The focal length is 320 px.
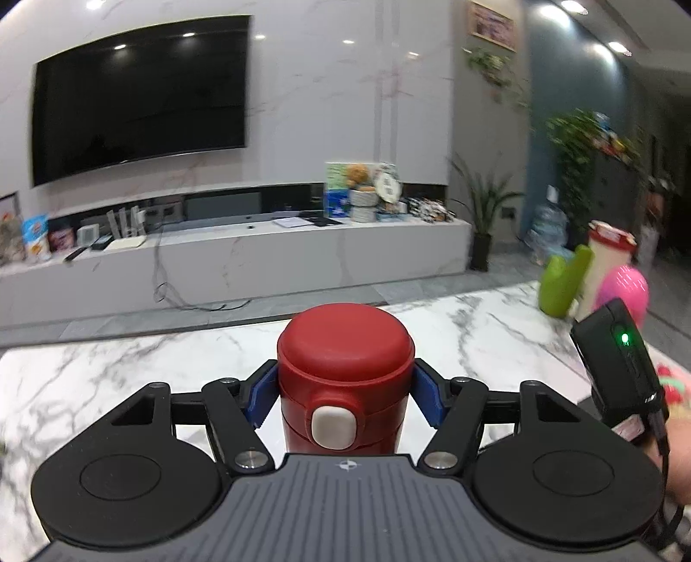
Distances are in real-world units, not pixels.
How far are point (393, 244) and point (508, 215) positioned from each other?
3.877 feet

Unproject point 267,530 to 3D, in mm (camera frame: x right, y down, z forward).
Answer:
(-13, 40, 41)

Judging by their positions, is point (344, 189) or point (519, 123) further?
point (519, 123)

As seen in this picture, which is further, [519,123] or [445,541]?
[519,123]

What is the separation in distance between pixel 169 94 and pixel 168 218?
62.2 cm

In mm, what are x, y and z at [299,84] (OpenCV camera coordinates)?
(-239, -1028, 1378)

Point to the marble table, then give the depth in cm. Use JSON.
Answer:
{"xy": [129, 367], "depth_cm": 35.7}

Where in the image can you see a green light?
[625, 338]

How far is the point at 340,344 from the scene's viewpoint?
0.12 metres

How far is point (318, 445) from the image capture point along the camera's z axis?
0.12 m

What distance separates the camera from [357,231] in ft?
5.01

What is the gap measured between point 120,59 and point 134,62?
0.09 meters

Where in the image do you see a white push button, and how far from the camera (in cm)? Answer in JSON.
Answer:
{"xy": [332, 426], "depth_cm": 10.8}

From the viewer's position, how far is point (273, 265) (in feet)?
4.76

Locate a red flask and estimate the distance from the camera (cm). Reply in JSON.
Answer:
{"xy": [345, 384], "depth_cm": 11.0}

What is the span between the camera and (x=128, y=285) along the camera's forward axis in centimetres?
122.8

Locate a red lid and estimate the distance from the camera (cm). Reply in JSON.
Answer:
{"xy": [610, 236], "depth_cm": 38.1}

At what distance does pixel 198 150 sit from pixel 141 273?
61.7cm

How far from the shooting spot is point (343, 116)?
59.93 inches

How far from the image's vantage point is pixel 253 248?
4.560 feet

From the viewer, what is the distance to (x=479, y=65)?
1618 mm

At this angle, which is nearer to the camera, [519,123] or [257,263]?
[257,263]

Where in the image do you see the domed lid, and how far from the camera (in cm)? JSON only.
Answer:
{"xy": [345, 346], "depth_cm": 11.7}
